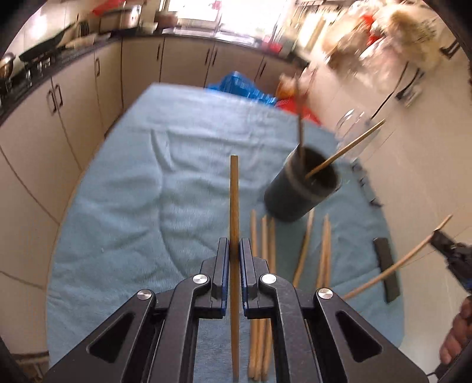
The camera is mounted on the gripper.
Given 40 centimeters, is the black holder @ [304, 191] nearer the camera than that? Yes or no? Yes.
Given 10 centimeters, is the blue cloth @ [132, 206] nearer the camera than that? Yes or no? No.
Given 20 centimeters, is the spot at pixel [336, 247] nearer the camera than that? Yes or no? No.
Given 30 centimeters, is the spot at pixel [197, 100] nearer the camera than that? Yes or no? No.
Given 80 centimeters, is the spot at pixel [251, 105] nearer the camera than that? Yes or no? Yes.
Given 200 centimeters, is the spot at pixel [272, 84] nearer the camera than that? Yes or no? Yes.
